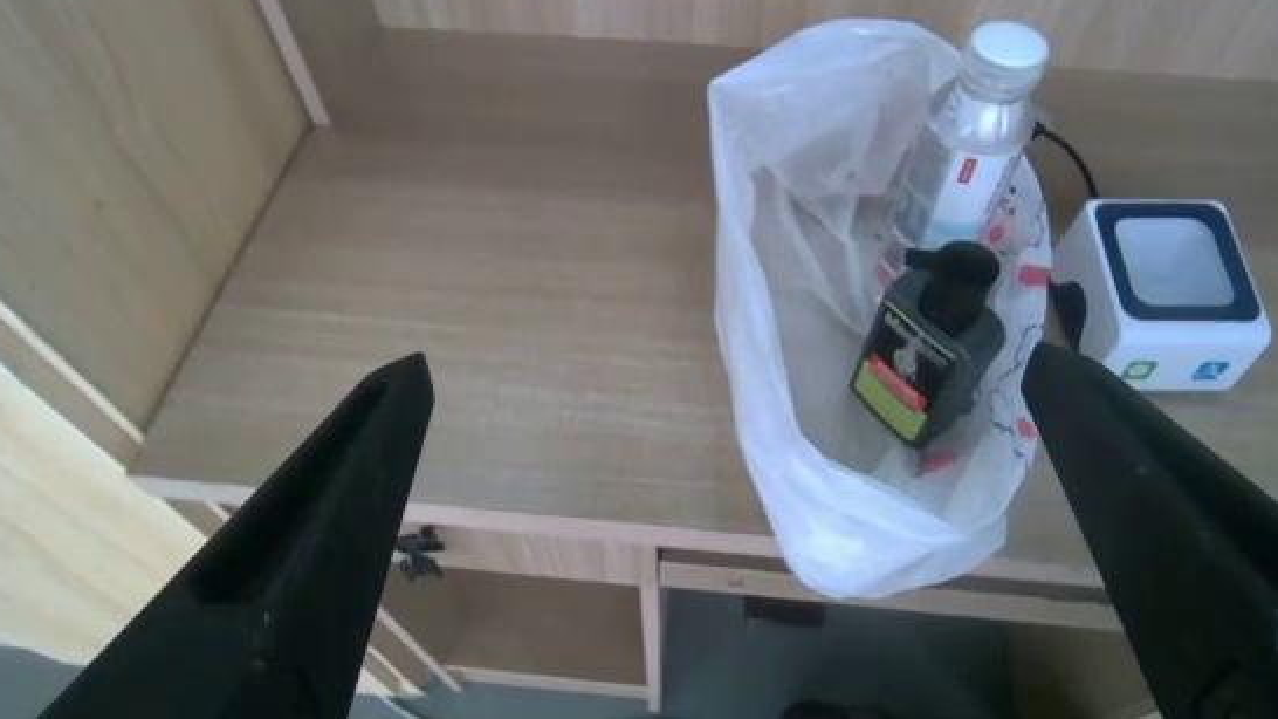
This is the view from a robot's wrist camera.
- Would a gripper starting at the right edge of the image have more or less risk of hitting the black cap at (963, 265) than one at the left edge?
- More.
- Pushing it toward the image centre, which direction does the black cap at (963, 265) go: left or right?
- Left.
